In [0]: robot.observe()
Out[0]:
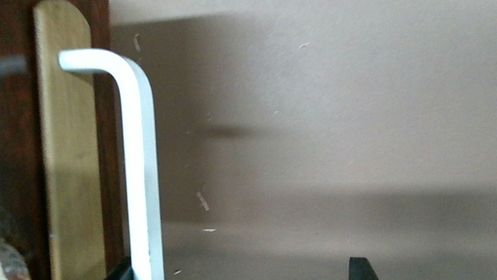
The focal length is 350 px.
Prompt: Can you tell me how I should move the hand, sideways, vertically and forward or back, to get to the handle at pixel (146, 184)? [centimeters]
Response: Shift 3.6 centimetres left, 4.6 centimetres up and 3.1 centimetres back.

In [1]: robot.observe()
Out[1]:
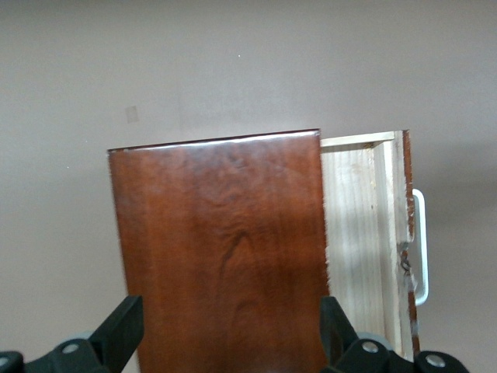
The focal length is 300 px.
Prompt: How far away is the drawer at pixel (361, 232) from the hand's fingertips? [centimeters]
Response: Estimated at 32.9 centimetres.

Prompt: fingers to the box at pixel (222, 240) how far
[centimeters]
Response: 20.5 centimetres in a straight line.

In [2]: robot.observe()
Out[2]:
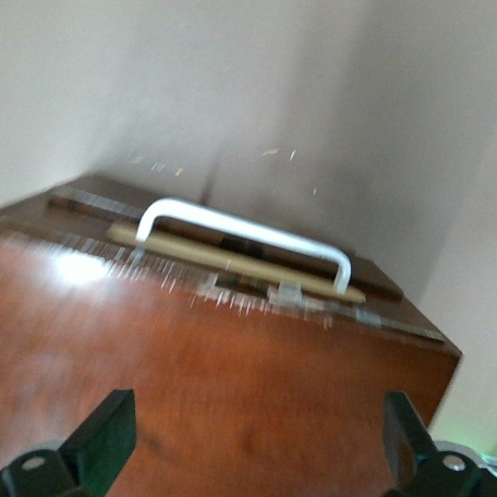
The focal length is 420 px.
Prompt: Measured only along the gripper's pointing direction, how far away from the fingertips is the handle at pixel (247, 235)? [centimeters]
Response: About 16.1 centimetres.

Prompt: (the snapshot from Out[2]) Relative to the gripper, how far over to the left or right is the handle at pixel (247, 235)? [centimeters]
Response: Approximately 2.0 centimetres left.

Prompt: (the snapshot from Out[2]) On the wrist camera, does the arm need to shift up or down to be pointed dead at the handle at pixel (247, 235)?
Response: Up from the camera's view.

